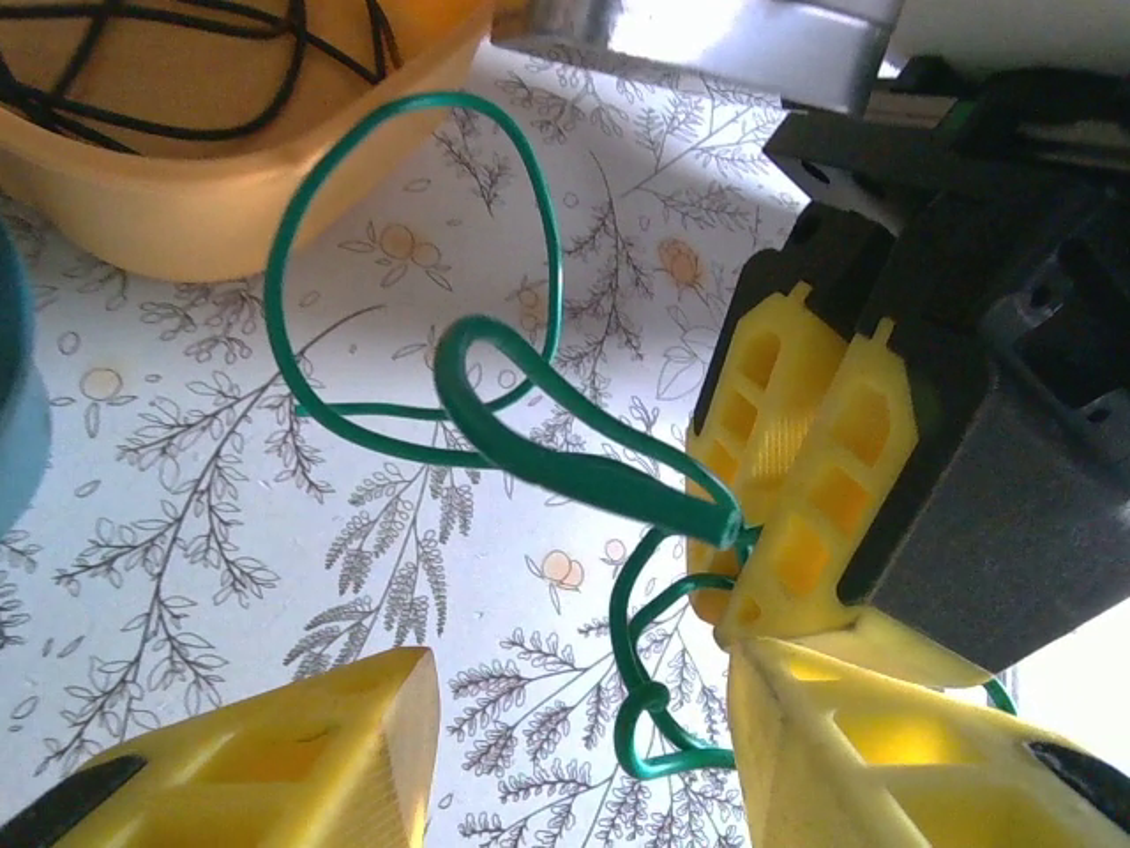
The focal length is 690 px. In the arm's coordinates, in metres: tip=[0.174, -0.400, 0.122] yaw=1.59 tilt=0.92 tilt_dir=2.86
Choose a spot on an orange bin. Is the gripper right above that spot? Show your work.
Orange bin: at (161, 221)
Spot straight below the gripper: (443, 699)
Offset right in the picture ≈ -0.078 m
Offset up in the picture ≈ 0.097 m
Picture right, in the arm's axes = (cos(yaw), sin(yaw)) = (cos(1.59), sin(1.59)) = (-0.019, 1.000)
Picture up, in the arm's axes = (-sin(yaw), cos(yaw)) = (-1.000, -0.019)
Move = offset right × picture right + offset up × picture up = -0.078 × (-0.019, 1.000) + 0.097 × (-1.000, -0.019) = (-0.096, -0.080) m
New position = tip + move = (0.174, -0.400) + (-0.096, -0.080) = (0.078, -0.480) m
Distance to move = √((-0.096)² + (-0.080)²) = 0.125 m
Lined up (within 0.02 m)? 0.125 ≥ 0.02, so no
